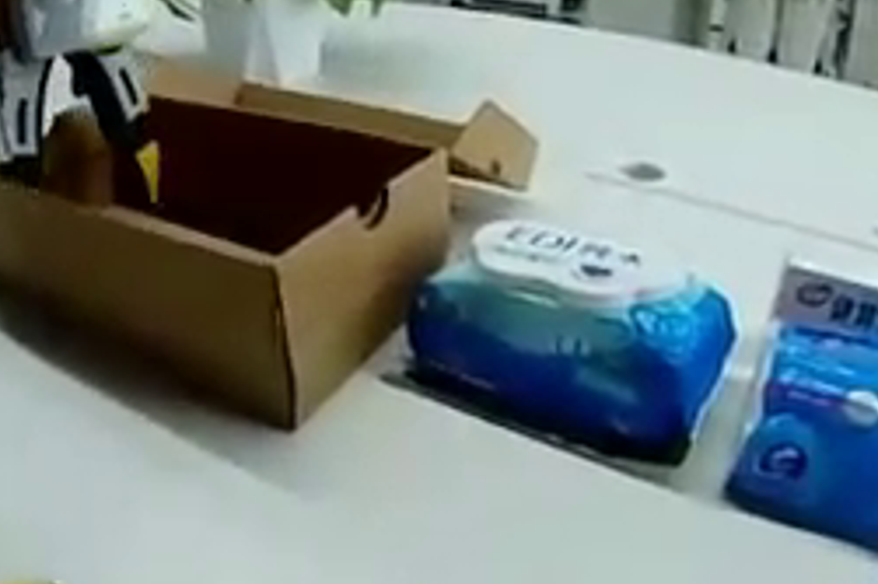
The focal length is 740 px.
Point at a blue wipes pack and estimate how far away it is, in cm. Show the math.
Position in the image: (589, 340)
Endpoints: (531, 427), (607, 239)
Span in the image = sqrt((607 - 531)^2 + (427 - 239)^2) = 203 px
Actual span ≈ 9.9 cm
Distance = focal length * actual span / span in the image = 740 * 9.9 / 203 = 36.1 cm
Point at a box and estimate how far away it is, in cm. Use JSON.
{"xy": [327, 187], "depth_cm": 45.5}
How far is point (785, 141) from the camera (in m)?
0.743
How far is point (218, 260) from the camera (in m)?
0.306
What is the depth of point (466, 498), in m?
0.308
